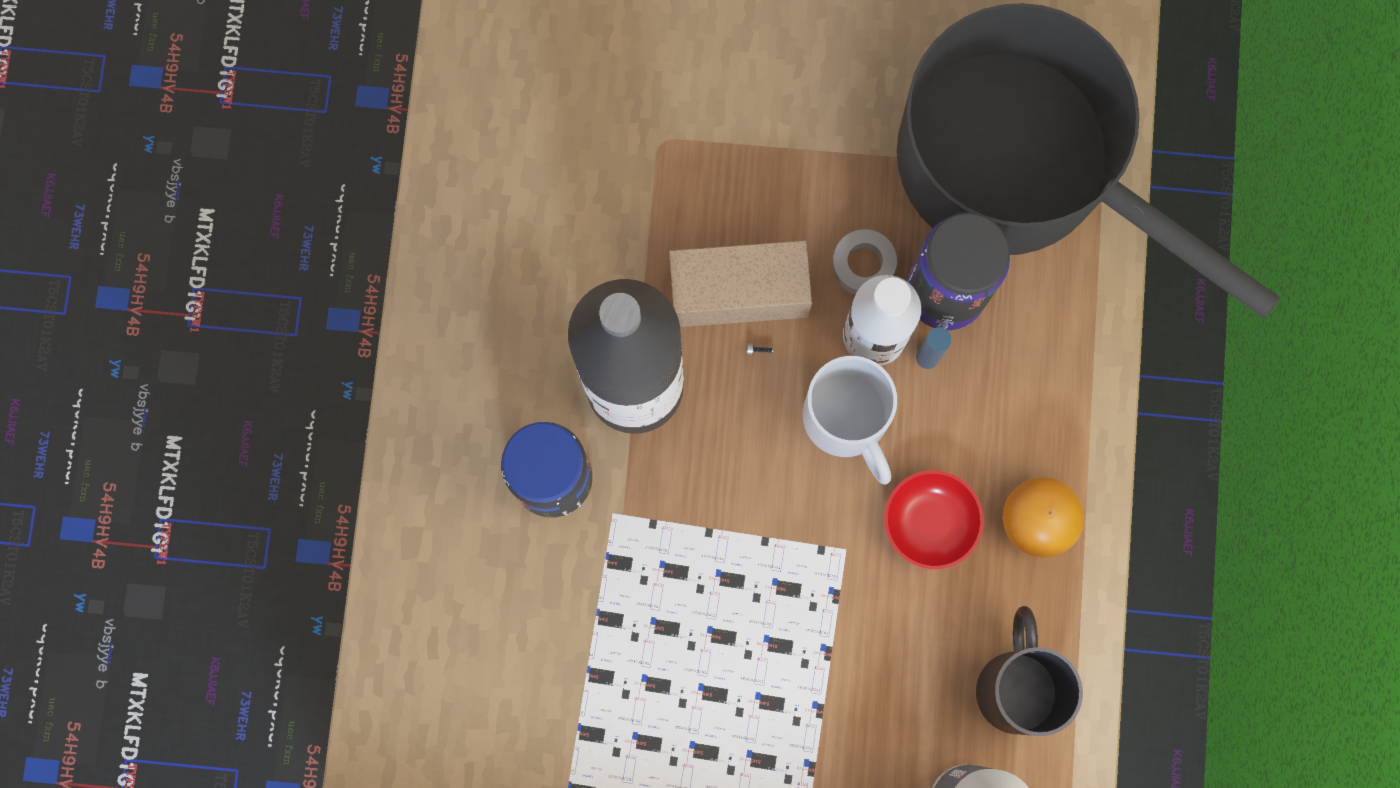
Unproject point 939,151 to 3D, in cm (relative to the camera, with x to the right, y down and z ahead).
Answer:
(22.0, -22.3, 170.7)

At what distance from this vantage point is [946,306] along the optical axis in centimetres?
158.8

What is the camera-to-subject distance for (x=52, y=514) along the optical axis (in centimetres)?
252.9

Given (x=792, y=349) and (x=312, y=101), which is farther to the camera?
(x=312, y=101)

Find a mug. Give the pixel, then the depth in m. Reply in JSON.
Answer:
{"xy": [851, 410], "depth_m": 1.667}

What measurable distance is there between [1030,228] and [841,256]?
7.01 inches

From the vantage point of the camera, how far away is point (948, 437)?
1667 millimetres

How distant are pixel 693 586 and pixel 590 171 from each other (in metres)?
0.392

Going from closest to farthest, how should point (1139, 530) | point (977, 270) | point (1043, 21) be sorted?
point (977, 270)
point (1043, 21)
point (1139, 530)

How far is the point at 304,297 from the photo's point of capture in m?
2.579

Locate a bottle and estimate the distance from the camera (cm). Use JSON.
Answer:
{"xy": [628, 354], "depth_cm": 140.5}

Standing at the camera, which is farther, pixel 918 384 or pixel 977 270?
pixel 918 384

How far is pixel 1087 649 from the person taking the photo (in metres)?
1.635

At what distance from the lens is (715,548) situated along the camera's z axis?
1650 millimetres

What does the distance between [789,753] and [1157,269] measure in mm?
1216

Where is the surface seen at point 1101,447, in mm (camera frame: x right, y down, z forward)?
(360, 48, 1665)

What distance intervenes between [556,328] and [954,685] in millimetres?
476

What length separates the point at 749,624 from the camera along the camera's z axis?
5.376ft

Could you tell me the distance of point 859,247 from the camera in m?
1.692
